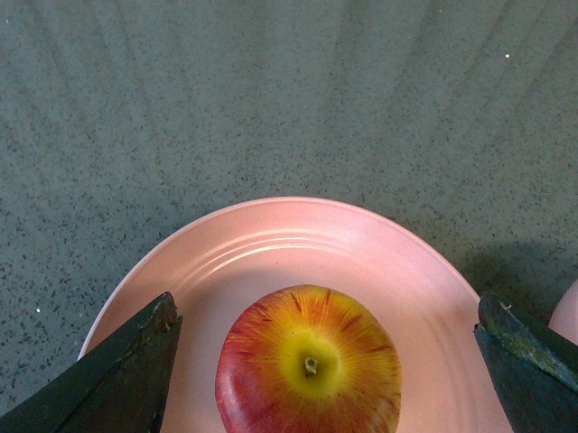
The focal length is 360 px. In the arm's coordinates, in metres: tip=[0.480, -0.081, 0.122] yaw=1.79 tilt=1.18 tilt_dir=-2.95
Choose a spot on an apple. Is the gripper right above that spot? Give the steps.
Apple: pixel (308, 372)
Spot straight below the gripper: (305, 335)
Gap right in the image ~ 0.000 m
Gap up in the image ~ -0.012 m
Image right, in the arm's axes = (cos(yaw), sin(yaw)) = (cos(1.79), sin(1.79)) = (-0.217, 0.976)
Image up, in the arm's axes = (-sin(yaw), cos(yaw)) = (-0.976, -0.217)
Move = gap right * image right + gap up * image up = 0.000 * (-0.217, 0.976) + (-0.012) * (-0.976, -0.217) = (0.012, 0.003) m
Goal = tip + move = (0.480, -0.081) + (0.012, 0.003) = (0.492, -0.078) m
Length of the move = sqrt(0.012**2 + 0.003**2) = 0.012 m
Lined up (within 0.02 m)? 0.012 < 0.02, so yes
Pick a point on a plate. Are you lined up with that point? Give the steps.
Plate: pixel (271, 244)
Spot straight below the gripper: (305, 335)
Gap right in the image ~ -0.012 m
Gap up in the image ~ 0.073 m
Image right, in the arm's axes = (cos(yaw), sin(yaw)) = (cos(1.79), sin(1.79)) = (-0.217, 0.976)
Image up, in the arm's axes = (-sin(yaw), cos(yaw)) = (-0.976, -0.217)
Move = gap right * image right + gap up * image up = -0.012 * (-0.217, 0.976) + 0.073 * (-0.976, -0.217) = (-0.069, -0.028) m
Goal = tip + move = (0.480, -0.081) + (-0.069, -0.028) = (0.411, -0.109) m
Length of the move = sqrt((-0.069)**2 + (-0.028)**2) = 0.074 m
Lined up (within 0.02 m)? 0.074 >= 0.02, so no
